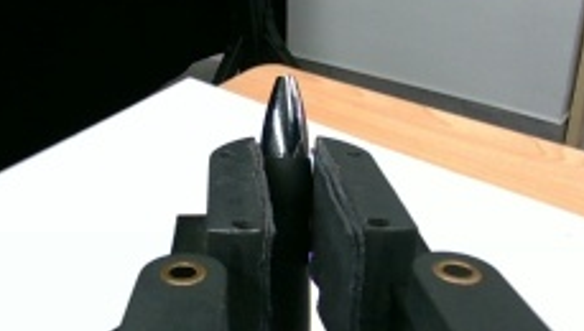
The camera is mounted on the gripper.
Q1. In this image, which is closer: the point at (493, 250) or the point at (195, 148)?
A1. the point at (493, 250)

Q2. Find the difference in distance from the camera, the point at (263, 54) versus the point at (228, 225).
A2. 54.3 inches

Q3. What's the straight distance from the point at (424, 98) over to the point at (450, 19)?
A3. 9.5 inches

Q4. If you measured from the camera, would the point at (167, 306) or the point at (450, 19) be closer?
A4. the point at (167, 306)

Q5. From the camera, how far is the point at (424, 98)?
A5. 62.8 inches

